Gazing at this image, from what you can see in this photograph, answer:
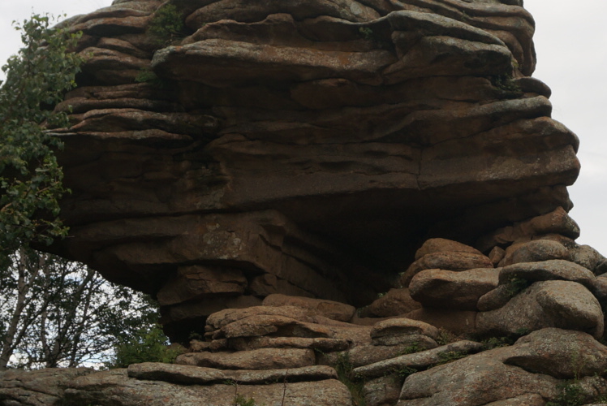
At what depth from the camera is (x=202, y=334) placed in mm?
18377

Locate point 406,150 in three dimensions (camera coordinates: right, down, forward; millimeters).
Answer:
(2380, -1206, 17431)

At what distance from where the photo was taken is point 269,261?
58.4ft

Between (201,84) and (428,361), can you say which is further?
(201,84)

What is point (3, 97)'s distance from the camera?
16660mm

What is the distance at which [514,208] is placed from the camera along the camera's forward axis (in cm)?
1741

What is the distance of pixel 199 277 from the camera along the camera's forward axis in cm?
1763

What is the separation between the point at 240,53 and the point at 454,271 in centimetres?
637

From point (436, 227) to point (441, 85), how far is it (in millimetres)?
3736

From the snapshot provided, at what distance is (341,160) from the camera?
687 inches

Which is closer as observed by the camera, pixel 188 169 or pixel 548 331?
pixel 548 331

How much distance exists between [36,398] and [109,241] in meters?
4.73

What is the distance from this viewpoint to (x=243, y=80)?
16.9 m

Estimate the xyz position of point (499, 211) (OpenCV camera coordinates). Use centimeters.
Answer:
(463, 20, 1759)

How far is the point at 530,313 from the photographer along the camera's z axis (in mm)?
13277

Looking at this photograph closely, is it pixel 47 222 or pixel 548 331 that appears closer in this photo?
pixel 548 331

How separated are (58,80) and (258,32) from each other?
417cm

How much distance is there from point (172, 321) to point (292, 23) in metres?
7.46

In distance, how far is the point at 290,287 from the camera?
18323mm

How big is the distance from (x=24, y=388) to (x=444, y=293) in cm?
798

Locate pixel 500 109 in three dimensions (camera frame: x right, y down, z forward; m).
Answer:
(4.35, -2.07, 16.45)
